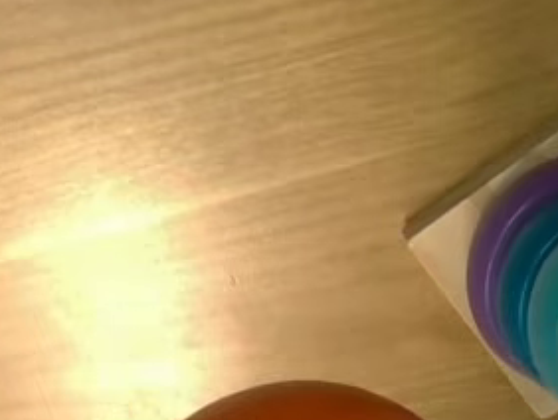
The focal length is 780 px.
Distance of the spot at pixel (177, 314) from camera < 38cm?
yes

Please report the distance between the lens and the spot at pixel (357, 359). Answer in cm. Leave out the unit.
28.3

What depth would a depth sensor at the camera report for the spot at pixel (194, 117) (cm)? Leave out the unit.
26.2

